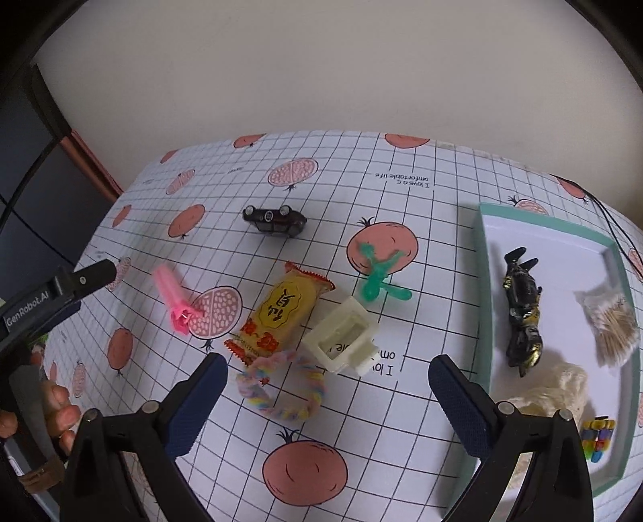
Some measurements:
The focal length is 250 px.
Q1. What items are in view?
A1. There is a black toy car, a pink plastic item, a wrapped packet, a beaded ring, a cream plastic piece, a stretchy green toy, and a tray holding a dark shiny figurine and other small items.

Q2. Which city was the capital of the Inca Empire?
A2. Cusco

Q3. Is point [426, 237] nearer the camera than the yellow packet at [281, 308], or is it the reverse?
A3. the yellow packet at [281, 308]

Q4. From where this photo was taken, how far away is the green toy at [377, 281]?
A4. 208 millimetres

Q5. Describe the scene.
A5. A gripper reaches over a table covered with a printed cloth, where several small objects lie scattered. A tray on the right holds a few more items, and a plain pale wall is behind the table.

Q6. Find the depth of point [327, 128].
A6. 385 millimetres

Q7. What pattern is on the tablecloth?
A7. It has a dark grid on white with reddish pomegranate-like fruit drawings.

Q8. Which is more close to camera, the cream box at [341, 341] or point [492, 170]?
A8. the cream box at [341, 341]

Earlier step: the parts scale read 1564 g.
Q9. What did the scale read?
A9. 1564 g

